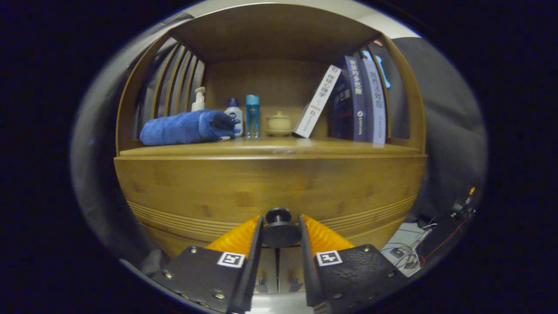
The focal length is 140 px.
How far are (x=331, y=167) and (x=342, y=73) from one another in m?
0.339

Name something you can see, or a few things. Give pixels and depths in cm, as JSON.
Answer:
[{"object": "small white bottle", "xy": [234, 114], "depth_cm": 38.7}, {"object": "pump bottle", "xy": [199, 99], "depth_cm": 32.7}, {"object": "blue tube", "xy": [252, 115], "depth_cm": 38.6}, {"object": "little lidded pot", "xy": [279, 123], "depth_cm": 38.5}, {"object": "rolled blue towel", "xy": [183, 127], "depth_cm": 17.7}, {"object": "white book", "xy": [317, 101], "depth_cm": 31.3}]

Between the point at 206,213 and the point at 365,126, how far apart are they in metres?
0.364

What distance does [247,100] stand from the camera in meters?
0.366

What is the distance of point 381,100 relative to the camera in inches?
9.72

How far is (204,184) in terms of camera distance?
0.458ft

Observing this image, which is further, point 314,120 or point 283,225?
point 314,120

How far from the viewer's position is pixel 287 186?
0.150 m

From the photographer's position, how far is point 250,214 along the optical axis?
0.503 ft

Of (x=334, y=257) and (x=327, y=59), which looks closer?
(x=334, y=257)

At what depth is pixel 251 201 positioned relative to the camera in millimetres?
150

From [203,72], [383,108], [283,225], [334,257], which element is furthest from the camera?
[203,72]

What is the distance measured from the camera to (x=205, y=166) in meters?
0.134

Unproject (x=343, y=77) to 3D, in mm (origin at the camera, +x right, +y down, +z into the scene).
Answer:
(166, -264, 295)

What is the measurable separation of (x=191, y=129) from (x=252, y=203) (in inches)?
6.14

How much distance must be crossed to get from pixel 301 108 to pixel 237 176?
1.461 feet

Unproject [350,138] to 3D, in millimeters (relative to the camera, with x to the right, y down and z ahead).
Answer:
(167, -67, 319)

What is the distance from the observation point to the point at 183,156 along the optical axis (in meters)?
0.130
